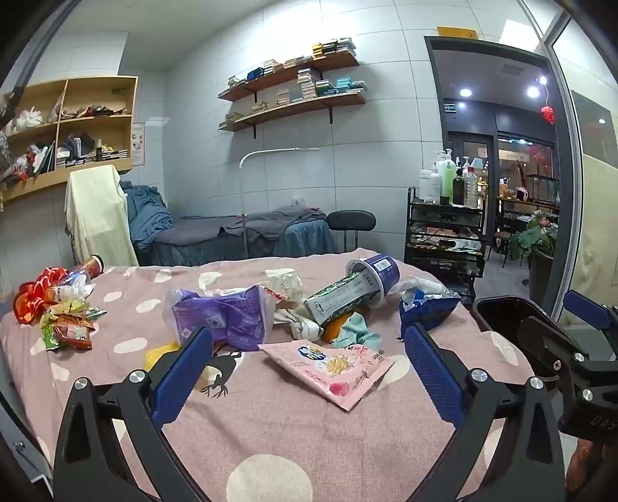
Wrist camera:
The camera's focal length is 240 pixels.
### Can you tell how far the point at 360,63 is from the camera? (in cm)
120.0

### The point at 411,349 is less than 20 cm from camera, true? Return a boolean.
true

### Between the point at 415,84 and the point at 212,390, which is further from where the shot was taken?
point at 415,84

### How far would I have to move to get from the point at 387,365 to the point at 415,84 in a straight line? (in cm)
161.0

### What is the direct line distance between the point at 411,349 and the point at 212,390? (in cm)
22.2

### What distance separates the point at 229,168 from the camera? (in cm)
198.9

